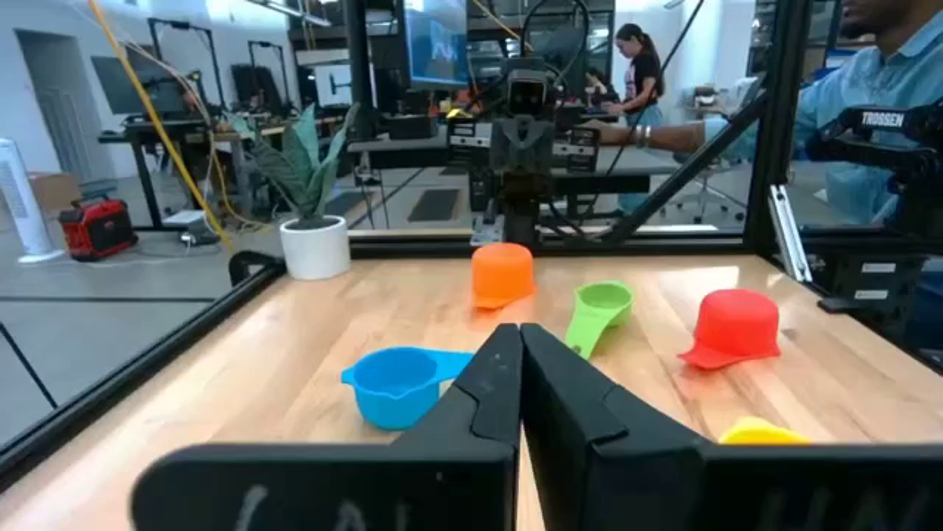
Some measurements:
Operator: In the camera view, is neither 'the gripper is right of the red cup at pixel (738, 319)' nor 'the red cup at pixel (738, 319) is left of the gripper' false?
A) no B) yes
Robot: A
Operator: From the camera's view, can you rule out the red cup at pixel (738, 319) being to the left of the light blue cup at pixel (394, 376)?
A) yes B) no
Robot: A
